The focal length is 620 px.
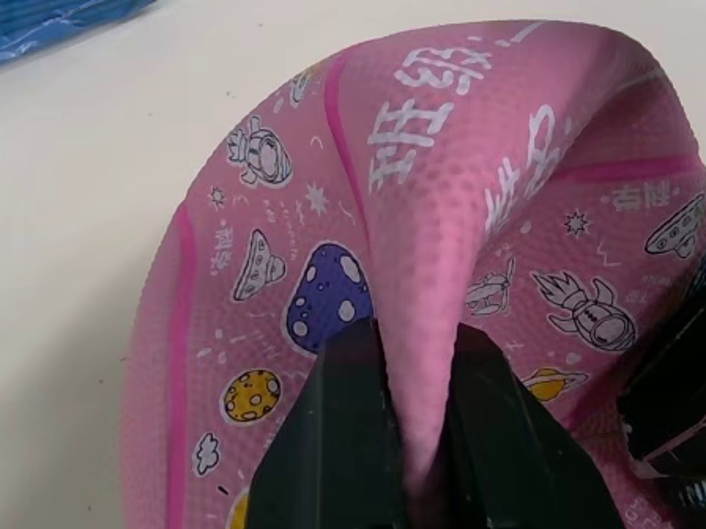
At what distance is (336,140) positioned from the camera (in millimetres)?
104

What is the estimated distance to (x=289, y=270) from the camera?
120 millimetres

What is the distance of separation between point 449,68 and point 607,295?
7.2cm

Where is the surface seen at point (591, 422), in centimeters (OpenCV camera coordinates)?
(5.3, 3.6, 13.9)

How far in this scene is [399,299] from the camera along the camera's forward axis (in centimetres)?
6.8

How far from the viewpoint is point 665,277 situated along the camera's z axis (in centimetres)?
13.2

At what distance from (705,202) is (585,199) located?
0.024 metres

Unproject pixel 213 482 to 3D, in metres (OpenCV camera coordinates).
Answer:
(-0.024, 0.037, 0.105)

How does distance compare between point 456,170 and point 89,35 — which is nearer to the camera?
point 456,170

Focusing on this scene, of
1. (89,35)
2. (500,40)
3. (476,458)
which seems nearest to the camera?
(476,458)

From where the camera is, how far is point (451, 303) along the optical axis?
0.225ft

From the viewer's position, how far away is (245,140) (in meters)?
0.134

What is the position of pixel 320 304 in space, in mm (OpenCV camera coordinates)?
(-6, 8, 113)

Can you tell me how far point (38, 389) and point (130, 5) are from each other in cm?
30.7

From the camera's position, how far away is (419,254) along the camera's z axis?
0.227 ft

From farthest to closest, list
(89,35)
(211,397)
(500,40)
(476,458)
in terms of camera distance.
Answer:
(89,35) > (211,397) > (500,40) > (476,458)

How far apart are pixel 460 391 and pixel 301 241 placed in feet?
0.192

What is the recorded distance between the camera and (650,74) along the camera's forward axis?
4.52 inches

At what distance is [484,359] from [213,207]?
85 mm

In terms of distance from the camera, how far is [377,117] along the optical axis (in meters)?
0.087

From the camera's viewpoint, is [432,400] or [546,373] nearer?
[432,400]

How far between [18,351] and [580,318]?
0.709 ft
